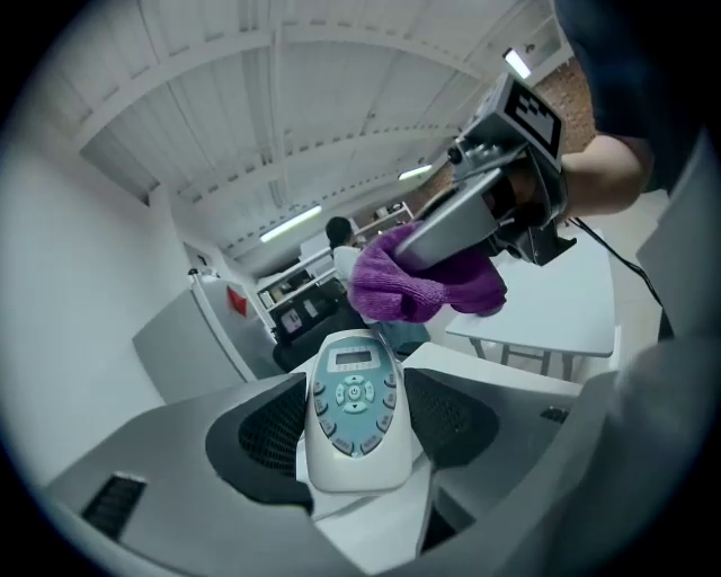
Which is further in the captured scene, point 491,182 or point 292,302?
point 292,302

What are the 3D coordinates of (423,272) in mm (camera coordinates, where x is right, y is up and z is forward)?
(52, 11, 131)

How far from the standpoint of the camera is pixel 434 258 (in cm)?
11.9

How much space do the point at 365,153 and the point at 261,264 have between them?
323.3 cm

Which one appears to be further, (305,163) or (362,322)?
(305,163)

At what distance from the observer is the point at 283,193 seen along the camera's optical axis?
257.4 cm

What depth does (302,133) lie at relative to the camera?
5.330 feet

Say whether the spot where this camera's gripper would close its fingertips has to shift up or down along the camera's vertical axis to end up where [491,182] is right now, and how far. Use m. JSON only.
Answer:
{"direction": "up", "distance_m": 0.120}

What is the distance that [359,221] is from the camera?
4.329 m

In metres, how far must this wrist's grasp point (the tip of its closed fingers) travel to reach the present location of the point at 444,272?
0.089

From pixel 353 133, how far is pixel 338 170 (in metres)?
0.841

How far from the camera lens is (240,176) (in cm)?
168.6

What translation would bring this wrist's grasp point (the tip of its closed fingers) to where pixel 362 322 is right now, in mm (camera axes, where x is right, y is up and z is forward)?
(15, -168, 879)

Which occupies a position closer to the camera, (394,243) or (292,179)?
(394,243)

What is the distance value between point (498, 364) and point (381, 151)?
3803mm

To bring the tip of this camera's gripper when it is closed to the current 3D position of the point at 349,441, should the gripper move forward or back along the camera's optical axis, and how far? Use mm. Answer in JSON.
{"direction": "back", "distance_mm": 51}

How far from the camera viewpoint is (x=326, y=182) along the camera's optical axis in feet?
9.825

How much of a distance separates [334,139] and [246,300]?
2.485m

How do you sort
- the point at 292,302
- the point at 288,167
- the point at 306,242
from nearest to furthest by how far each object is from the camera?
the point at 292,302 → the point at 288,167 → the point at 306,242

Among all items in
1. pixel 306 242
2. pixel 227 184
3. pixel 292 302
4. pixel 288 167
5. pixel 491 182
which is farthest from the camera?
pixel 306 242

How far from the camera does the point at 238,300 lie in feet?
2.653

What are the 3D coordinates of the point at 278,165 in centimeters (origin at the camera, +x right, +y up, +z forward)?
(-107.1, 162.6, 189.1)

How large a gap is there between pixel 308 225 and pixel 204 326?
364.2cm

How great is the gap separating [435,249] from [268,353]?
99.2cm

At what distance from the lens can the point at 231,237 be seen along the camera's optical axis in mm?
2731

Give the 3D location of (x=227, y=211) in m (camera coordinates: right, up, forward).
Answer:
(-1.966, 1.113, 2.058)

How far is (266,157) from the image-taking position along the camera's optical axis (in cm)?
166.8
